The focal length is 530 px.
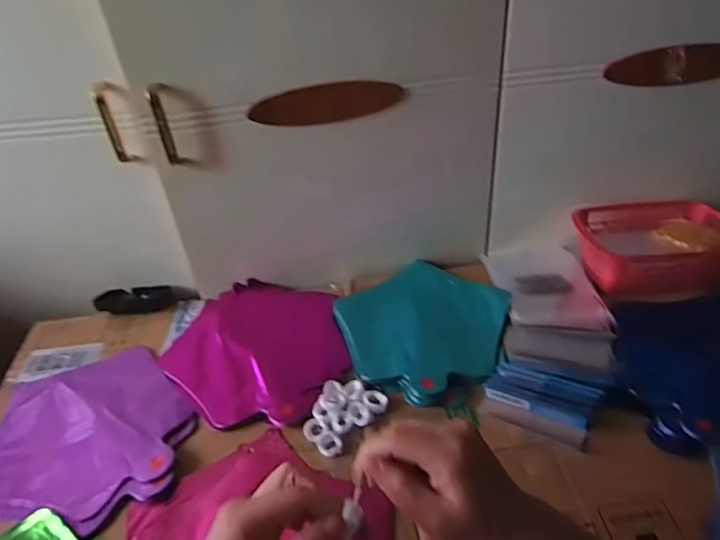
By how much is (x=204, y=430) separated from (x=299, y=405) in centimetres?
11.6

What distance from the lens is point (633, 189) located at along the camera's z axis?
125.5 cm

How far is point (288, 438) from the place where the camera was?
24.17 inches

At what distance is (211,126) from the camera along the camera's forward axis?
68.1 cm

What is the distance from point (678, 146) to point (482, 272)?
1.861 ft

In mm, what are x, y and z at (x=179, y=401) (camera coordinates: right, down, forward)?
(-226, 164, 667)

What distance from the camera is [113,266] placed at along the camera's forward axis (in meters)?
0.854

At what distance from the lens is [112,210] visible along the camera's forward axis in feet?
2.662

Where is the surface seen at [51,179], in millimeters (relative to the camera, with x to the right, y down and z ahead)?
(-455, -133, 785)

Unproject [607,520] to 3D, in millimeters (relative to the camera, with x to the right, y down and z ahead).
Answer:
(245, 247, 527)

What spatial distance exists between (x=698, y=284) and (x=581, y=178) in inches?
24.82

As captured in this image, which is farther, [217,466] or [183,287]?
[183,287]

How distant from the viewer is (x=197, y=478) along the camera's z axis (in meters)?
0.585

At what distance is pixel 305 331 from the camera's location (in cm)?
75.2

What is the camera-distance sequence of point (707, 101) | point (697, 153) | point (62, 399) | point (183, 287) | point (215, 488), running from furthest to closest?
point (697, 153) → point (707, 101) → point (183, 287) → point (62, 399) → point (215, 488)

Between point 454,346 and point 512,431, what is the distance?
0.461 feet

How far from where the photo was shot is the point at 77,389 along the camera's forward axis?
0.697 m

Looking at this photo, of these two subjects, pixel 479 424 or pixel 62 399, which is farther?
pixel 62 399

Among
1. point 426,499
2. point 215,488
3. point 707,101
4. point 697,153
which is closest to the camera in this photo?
point 426,499

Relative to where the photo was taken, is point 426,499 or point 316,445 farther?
point 316,445

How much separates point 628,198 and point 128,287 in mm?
1118

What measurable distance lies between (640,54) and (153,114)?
60.7cm

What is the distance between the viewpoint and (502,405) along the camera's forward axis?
0.624m
